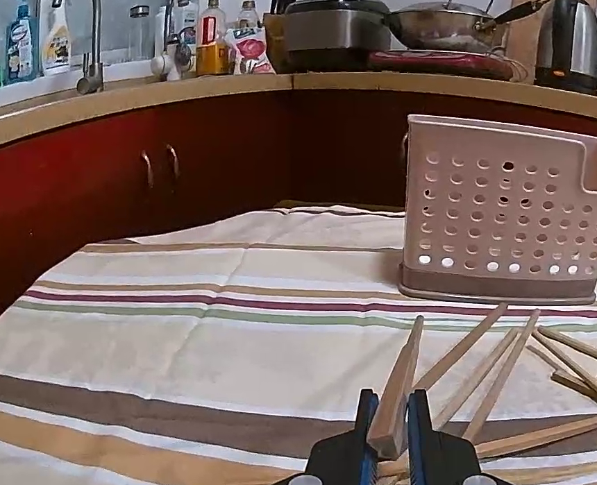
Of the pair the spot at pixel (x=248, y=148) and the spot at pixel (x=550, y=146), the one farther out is the spot at pixel (x=248, y=148).
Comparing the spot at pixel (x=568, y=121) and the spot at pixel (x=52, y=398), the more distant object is the spot at pixel (x=568, y=121).
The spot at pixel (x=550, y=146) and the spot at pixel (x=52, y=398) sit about 0.399 m from each other.
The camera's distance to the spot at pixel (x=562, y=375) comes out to 0.228 m.
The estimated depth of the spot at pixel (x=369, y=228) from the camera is 0.528 m.
